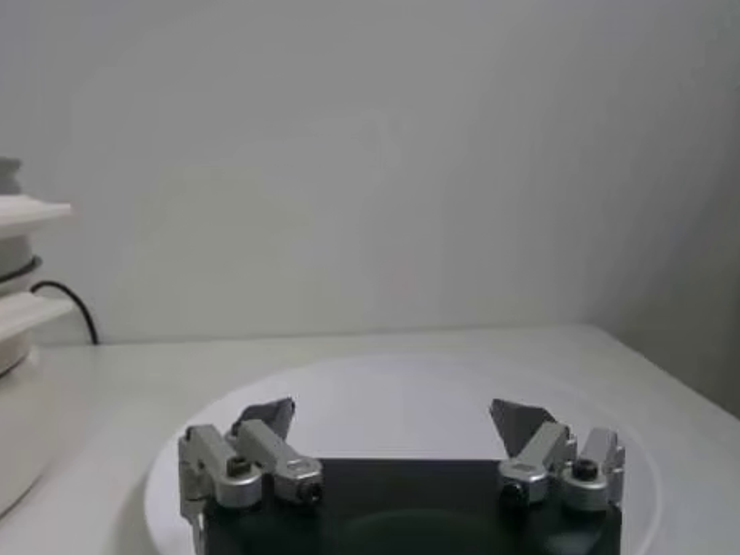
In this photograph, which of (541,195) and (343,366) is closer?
(343,366)

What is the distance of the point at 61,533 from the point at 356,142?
0.467 meters

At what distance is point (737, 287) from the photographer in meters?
0.668

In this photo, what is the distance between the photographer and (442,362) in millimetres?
496

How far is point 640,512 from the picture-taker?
0.279 metres

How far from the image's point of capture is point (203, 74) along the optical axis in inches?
23.49

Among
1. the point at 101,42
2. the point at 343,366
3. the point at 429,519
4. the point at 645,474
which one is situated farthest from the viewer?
the point at 101,42

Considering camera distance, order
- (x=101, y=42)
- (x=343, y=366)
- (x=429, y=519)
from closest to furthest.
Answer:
(x=429, y=519) → (x=343, y=366) → (x=101, y=42)

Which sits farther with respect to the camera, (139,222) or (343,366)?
(139,222)

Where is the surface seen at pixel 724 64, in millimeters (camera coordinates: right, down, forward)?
(413, -247, 607)

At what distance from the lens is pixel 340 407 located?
44.2 cm

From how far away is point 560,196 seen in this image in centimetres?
63.4

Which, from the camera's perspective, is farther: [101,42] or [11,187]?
[101,42]

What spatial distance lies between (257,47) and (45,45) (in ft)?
0.786

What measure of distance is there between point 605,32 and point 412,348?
42.2 cm

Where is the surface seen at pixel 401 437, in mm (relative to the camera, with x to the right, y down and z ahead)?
(24, 124, 403)

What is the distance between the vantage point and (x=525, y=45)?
1.953 ft

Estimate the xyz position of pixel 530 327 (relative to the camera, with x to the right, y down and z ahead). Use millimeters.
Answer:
(203, 64, 662)

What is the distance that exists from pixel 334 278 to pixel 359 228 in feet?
0.226

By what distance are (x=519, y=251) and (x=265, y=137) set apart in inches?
13.18

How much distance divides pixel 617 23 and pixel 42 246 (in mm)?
726

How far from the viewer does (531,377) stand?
0.448 m

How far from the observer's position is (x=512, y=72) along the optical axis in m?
0.601
